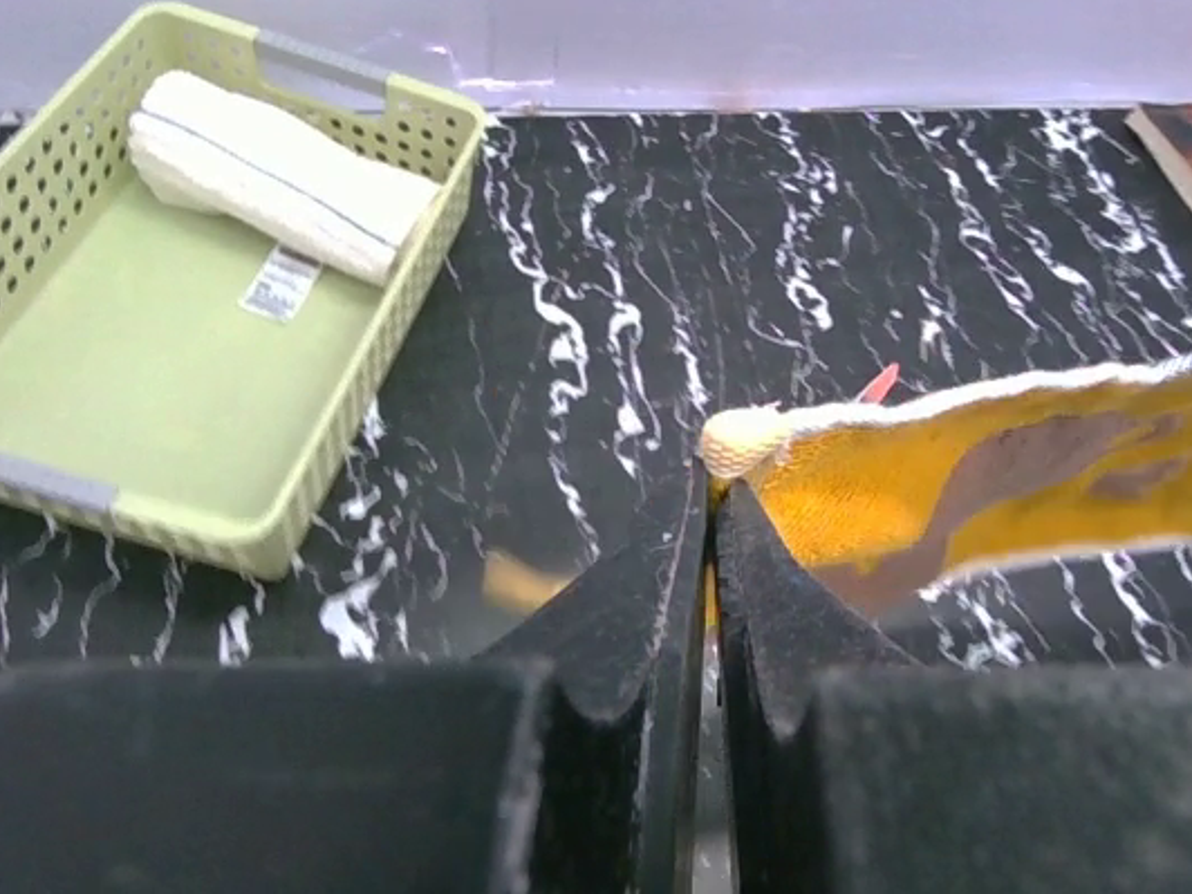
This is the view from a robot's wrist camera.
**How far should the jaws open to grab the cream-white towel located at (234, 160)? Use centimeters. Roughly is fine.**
7 cm

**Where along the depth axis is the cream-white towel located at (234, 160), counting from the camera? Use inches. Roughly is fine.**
21 in

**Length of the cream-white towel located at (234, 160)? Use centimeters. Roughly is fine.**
16 cm

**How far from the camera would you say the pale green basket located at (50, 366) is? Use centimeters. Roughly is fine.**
51 cm

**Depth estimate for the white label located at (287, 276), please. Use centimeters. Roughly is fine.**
57 cm

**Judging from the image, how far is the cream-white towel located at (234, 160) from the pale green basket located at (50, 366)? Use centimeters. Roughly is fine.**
14 cm

